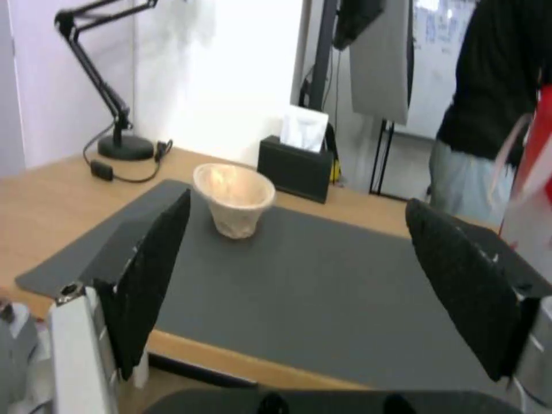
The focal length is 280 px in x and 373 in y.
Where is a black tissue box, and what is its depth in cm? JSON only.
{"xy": [298, 171], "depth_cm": 74.9}
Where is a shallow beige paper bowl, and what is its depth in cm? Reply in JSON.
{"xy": [238, 193], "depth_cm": 59.0}
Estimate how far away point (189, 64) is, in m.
0.903
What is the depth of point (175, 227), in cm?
11.4
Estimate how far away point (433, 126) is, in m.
2.707
